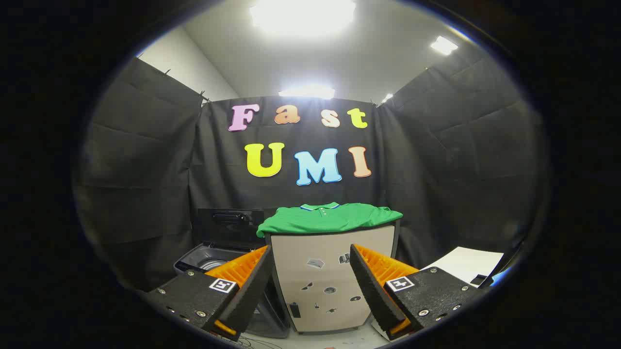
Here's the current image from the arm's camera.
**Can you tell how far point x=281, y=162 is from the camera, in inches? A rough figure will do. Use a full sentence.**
The range from the camera to point x=281, y=162 is 49 in.

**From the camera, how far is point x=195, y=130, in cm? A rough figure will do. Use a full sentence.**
Measured from the camera, point x=195, y=130 is 104 cm away.

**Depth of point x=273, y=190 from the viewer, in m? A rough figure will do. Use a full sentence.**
The distance from the camera to point x=273, y=190 is 1.18 m.

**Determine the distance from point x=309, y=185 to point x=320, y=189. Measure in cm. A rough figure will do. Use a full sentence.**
The segment joining point x=309, y=185 and point x=320, y=189 has a length of 9 cm.

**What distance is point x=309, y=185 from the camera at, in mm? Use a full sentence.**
Measured from the camera, point x=309, y=185 is 1224 mm away.

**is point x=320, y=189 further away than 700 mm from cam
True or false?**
True

